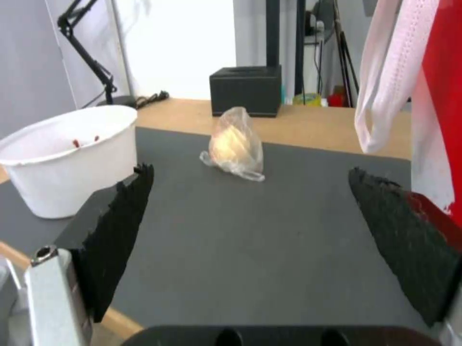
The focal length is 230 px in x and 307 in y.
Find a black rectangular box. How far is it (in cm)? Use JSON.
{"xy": [252, 87], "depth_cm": 67.7}
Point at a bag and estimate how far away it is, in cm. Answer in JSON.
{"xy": [235, 145], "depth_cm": 44.4}
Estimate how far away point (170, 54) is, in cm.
93.6
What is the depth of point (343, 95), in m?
2.737
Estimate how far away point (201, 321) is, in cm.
25.0
